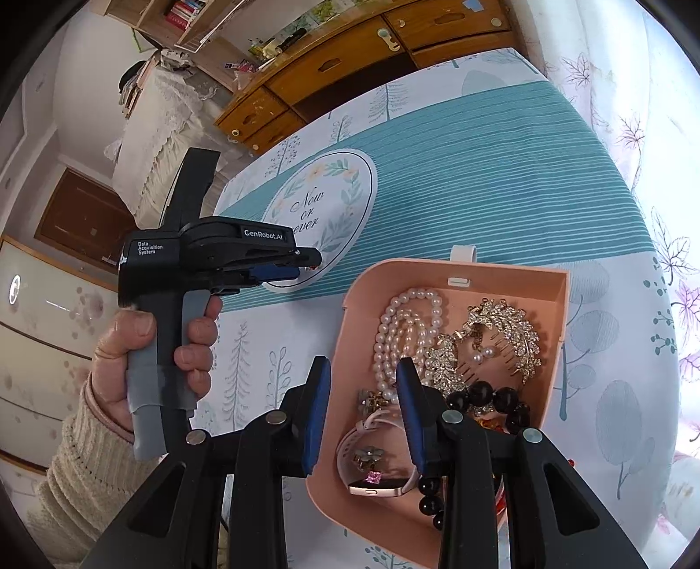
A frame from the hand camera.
> I'd like the distance from the camera to the rhinestone hair comb at x=508, y=339.
140 mm
> Depth of the pink watch at x=377, y=482 from the viewer?
143 mm
> Depth to the spot at x=169, y=361, please.
136 mm
